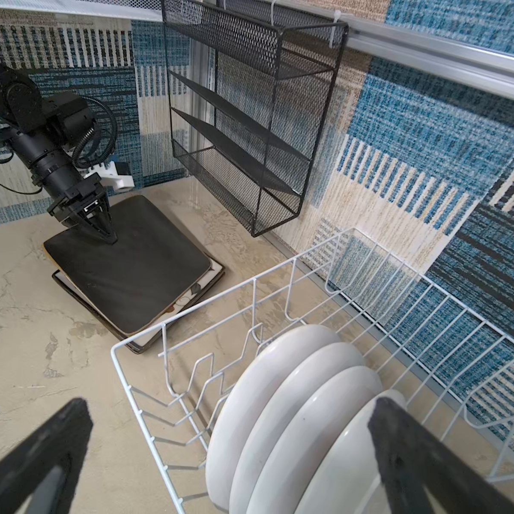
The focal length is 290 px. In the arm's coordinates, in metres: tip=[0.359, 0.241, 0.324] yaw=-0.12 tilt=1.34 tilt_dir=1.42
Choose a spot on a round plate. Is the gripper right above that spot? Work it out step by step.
Round plate: pixel (339, 356)
Spot straight below the gripper: below the image
Offset right in the image ~ 0.120 m
Offset up in the image ~ 0.106 m
Image right, in the arm's axes = (cos(yaw), sin(yaw)) = (cos(-0.12), sin(-0.12)) = (0.993, -0.120)
Image up, in the arm's axes = (-sin(yaw), cos(yaw)) = (0.120, 0.993)
Move = offset right * image right + offset up * image up = 0.120 * (0.993, -0.120) + 0.106 * (0.120, 0.993) = (0.132, 0.091) m
Goal = tip + move = (0.359, 0.241) + (0.132, 0.091) = (0.491, 0.332) m
Length of the move = sqrt(0.132**2 + 0.091**2) = 0.160 m
Lined up (within 0.02 m)? 0.160 >= 0.02, so no
